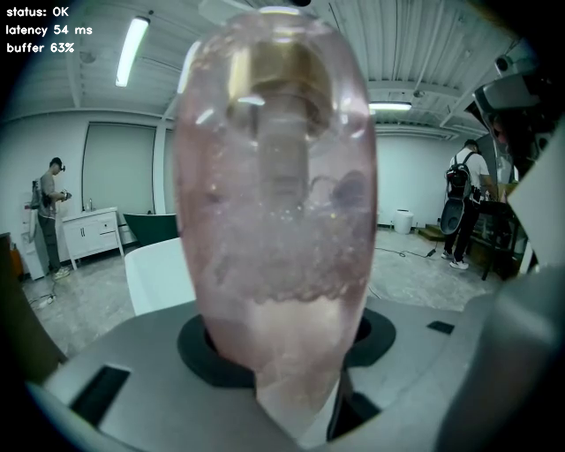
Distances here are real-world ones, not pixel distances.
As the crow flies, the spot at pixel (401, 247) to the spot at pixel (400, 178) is 6.9 ft.
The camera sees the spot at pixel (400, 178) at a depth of 8.9 ft.
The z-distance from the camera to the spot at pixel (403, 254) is 5.0 ft.
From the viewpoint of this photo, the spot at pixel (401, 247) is 5.9 ft away.
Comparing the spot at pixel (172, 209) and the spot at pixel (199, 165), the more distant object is the spot at pixel (172, 209).
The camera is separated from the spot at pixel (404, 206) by 9.1 ft.
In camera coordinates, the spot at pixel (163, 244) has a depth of 1.5 ft.
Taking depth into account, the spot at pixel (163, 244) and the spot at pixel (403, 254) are 8.2 ft apart.
